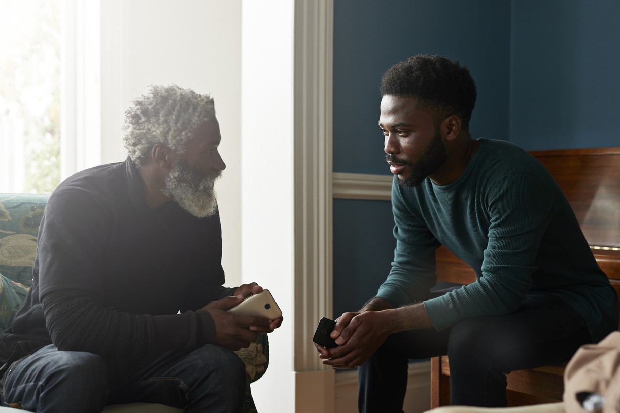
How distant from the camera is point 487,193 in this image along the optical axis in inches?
67.0

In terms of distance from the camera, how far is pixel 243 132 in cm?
263

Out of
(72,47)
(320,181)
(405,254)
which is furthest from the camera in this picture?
(72,47)

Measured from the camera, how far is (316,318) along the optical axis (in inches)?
93.1

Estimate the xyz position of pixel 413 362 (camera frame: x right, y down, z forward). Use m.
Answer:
(0.43, 0.65, 2.62)

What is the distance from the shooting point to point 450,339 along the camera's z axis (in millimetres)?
1635

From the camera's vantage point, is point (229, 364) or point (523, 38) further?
point (523, 38)

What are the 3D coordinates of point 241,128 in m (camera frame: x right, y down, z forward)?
(-0.33, -0.38, 3.05)

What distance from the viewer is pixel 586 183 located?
2.47m

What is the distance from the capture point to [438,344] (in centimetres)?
181

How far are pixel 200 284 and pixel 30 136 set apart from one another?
58.6 inches

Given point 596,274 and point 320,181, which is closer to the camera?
point 596,274

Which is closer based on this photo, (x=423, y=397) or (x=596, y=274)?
(x=596, y=274)

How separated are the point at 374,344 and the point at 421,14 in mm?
1570

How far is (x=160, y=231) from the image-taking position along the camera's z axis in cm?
160

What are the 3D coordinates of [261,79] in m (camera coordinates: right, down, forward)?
(-0.19, -0.50, 2.50)

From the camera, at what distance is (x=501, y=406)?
5.17 feet

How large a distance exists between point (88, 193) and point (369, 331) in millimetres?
781

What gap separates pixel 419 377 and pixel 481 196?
117 cm

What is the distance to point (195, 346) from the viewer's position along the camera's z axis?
1.49 m

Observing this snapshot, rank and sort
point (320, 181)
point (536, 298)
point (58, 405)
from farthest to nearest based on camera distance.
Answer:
point (320, 181) > point (536, 298) > point (58, 405)

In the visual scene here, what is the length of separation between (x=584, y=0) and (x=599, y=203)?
0.91m

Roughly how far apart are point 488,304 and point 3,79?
2.23 meters
